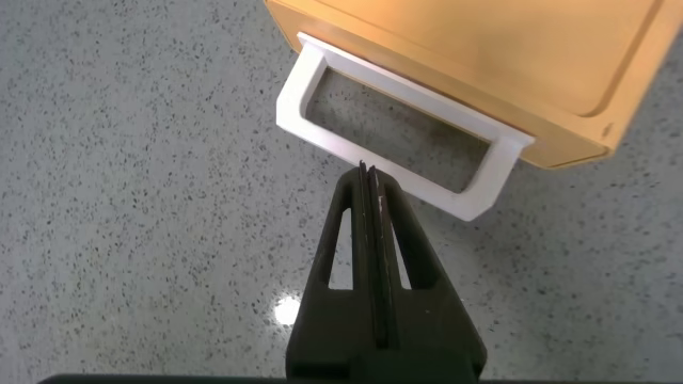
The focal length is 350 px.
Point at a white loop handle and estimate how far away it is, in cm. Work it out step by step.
Pixel: (465, 204)
Edge pixels: (288, 79), (504, 182)
Span in pixels = √((504 - 288)² + (182 - 79)²) = 239 px
True span ≈ 14.5 cm
Distance = focal length · true span / span in pixels = 350 · 14.5 / 239 = 21.2 cm
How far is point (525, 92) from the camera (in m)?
0.167
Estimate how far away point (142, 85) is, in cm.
28.2
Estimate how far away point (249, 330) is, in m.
0.258
